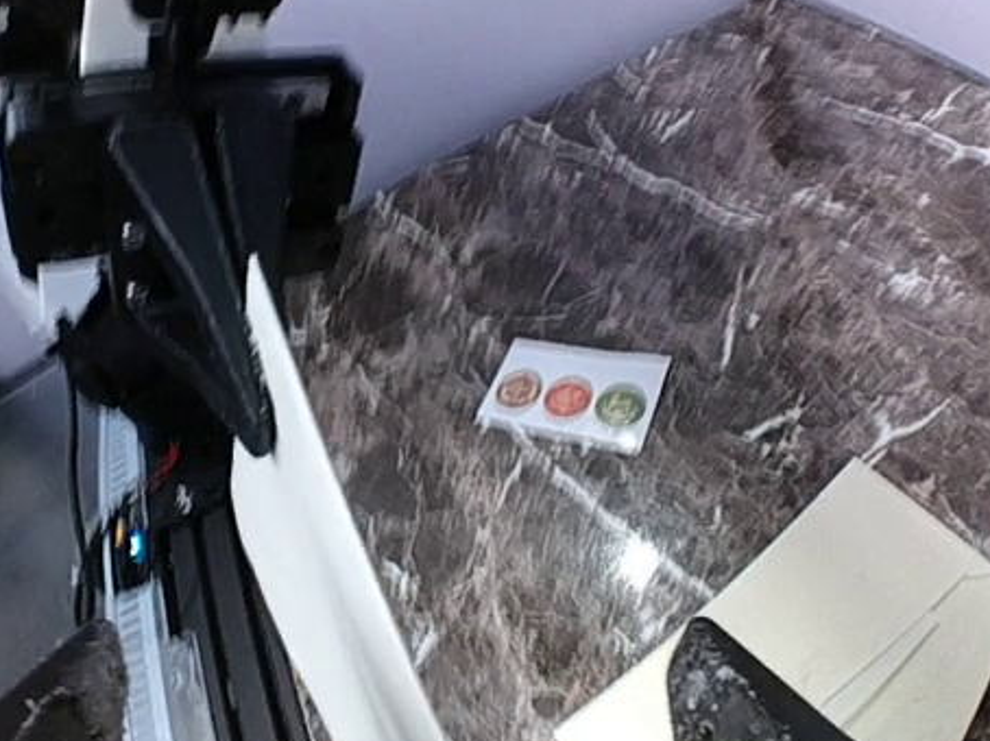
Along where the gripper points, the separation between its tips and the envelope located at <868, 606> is 14 cm.
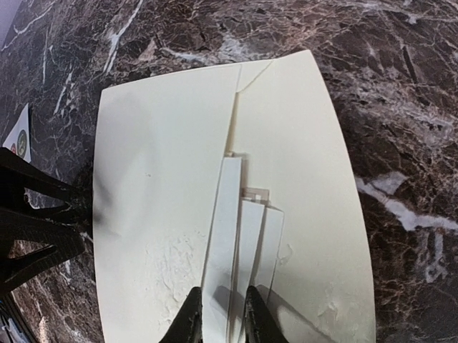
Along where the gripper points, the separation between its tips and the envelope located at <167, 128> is 5 cm.
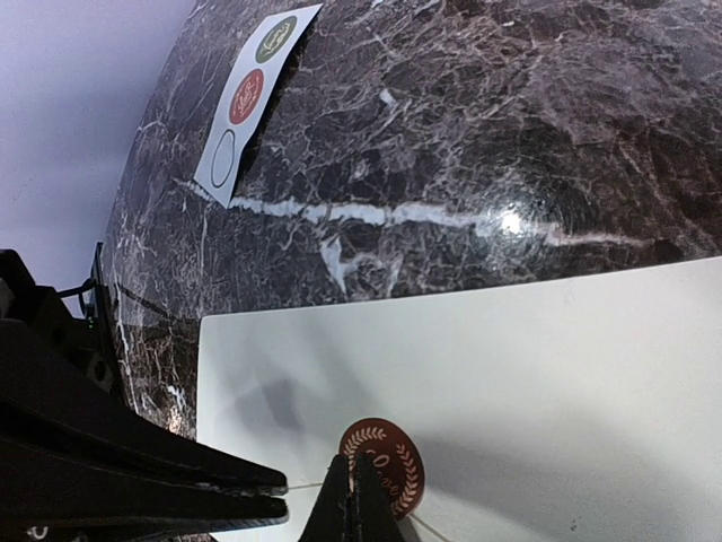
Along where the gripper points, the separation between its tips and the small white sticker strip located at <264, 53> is 15 cm.
